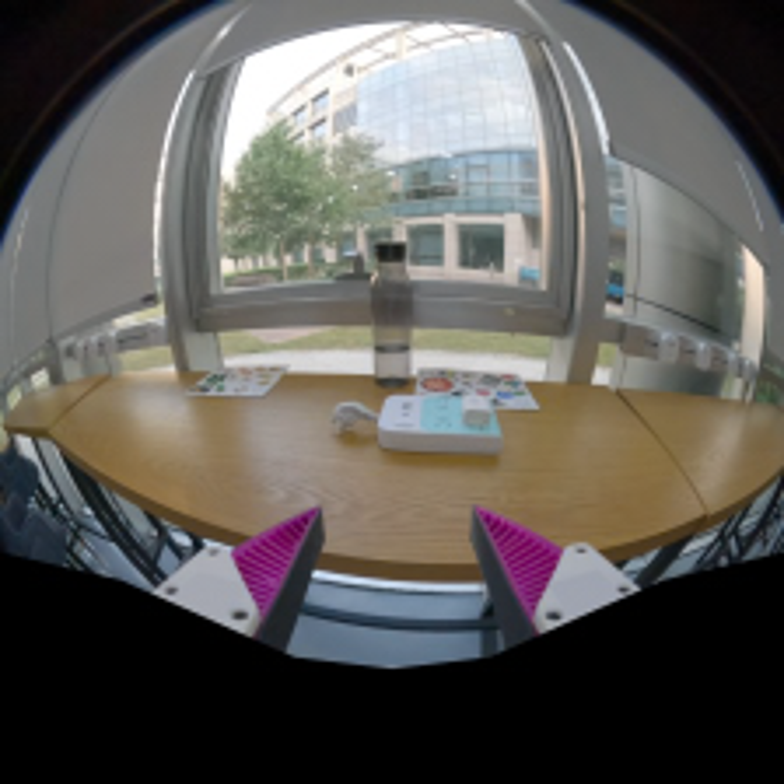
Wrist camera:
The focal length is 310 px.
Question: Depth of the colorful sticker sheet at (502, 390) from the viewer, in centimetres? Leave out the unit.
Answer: 53.3

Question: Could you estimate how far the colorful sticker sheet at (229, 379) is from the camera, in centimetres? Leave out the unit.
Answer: 60.1

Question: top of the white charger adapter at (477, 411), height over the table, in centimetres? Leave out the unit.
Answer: 5.3

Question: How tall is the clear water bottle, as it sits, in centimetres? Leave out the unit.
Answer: 24.1

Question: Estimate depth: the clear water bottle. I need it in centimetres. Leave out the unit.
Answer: 47.6

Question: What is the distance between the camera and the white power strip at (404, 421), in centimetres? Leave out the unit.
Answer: 39.0

